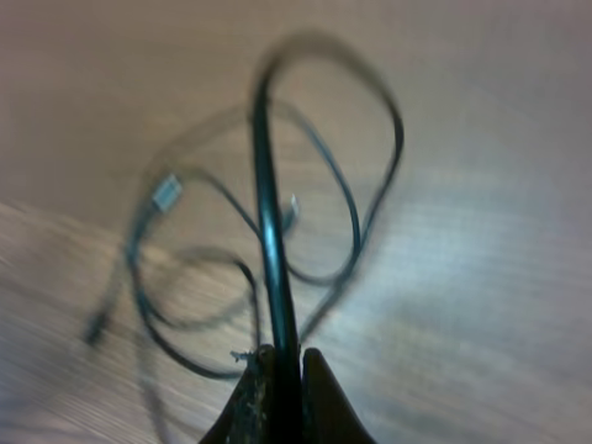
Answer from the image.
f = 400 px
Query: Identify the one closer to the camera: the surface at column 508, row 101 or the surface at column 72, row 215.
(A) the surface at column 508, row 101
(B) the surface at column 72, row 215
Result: (A)
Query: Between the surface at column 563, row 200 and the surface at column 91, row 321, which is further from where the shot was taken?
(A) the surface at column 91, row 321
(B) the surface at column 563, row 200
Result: (A)
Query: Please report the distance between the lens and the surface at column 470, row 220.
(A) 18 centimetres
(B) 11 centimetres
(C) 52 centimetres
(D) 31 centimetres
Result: (D)
